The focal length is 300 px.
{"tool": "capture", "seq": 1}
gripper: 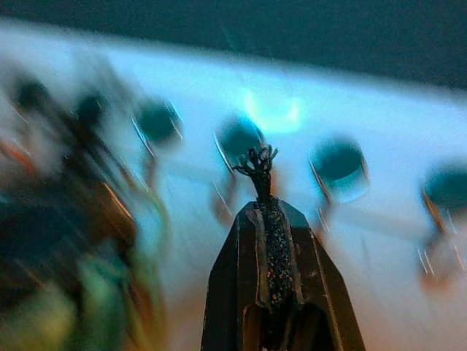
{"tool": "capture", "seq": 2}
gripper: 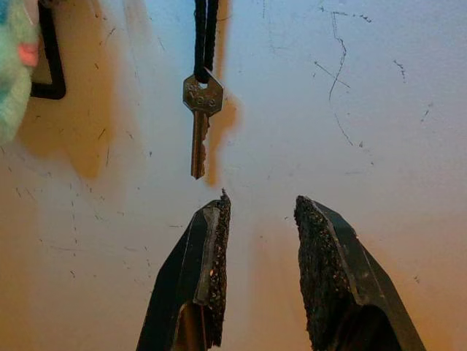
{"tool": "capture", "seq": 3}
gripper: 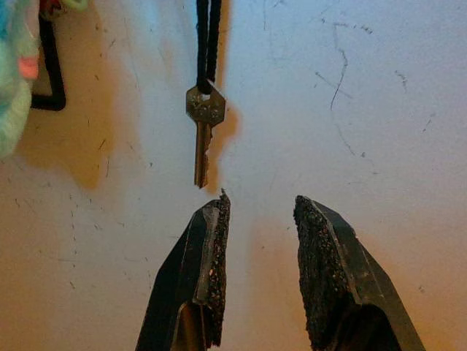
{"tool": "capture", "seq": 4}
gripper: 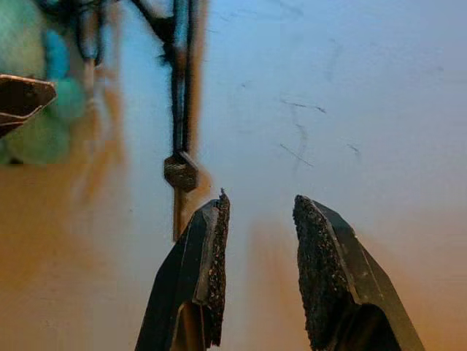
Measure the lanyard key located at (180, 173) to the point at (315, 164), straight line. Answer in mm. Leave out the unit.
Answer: 69
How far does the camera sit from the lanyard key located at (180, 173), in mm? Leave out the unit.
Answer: 155
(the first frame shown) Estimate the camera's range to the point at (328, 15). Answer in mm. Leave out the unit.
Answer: 117
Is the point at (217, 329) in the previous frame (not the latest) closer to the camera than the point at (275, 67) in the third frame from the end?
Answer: Yes.
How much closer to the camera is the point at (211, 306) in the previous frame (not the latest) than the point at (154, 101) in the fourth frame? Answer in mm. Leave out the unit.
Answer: 78
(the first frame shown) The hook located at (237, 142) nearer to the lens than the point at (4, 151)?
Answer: Yes.
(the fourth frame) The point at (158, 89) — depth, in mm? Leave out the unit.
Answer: 144
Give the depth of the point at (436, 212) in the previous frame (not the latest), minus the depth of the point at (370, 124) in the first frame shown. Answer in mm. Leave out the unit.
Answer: 30
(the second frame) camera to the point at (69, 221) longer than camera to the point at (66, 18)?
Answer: Yes.
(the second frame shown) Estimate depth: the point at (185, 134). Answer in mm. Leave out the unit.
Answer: 153
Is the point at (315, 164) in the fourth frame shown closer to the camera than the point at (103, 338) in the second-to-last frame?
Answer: Yes.
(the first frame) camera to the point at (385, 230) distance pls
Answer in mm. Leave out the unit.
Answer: 110
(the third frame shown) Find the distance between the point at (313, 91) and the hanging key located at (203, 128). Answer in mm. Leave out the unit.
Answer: 55
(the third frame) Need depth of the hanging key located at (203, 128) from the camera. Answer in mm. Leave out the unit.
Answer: 146
